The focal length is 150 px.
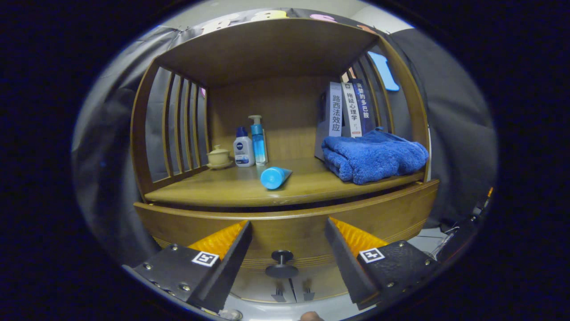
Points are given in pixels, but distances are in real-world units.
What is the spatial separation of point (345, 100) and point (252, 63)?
12.47 inches

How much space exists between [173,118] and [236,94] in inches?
11.11

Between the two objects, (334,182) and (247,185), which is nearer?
(334,182)

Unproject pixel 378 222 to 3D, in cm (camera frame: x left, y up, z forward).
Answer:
(-11.7, -8.4, 15.1)

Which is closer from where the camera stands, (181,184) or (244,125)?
(181,184)

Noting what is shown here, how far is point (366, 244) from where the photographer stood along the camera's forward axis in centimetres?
8.3

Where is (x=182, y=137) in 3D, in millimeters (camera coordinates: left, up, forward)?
(312, 97, 336)

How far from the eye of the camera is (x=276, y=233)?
0.14 meters

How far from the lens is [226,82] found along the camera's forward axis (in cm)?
43.9

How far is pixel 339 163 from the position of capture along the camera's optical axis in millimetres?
213

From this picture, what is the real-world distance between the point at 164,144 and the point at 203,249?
1.061ft

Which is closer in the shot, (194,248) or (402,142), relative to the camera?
(194,248)

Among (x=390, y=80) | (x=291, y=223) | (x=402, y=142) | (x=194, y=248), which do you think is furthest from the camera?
(x=390, y=80)

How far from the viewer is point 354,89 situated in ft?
1.07

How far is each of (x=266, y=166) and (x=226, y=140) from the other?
0.23 metres

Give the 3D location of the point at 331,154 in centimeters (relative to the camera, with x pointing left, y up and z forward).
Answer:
(-7.6, 2.4, 25.5)

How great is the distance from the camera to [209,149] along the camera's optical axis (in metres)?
0.49

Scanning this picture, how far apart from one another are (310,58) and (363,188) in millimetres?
456

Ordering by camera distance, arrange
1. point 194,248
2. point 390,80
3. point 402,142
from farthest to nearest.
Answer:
1. point 390,80
2. point 402,142
3. point 194,248

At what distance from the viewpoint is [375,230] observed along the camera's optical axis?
0.15 meters

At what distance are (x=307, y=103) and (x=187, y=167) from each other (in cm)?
48.6

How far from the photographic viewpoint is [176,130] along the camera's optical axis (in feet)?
0.96

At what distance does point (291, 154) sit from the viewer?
1.778 ft
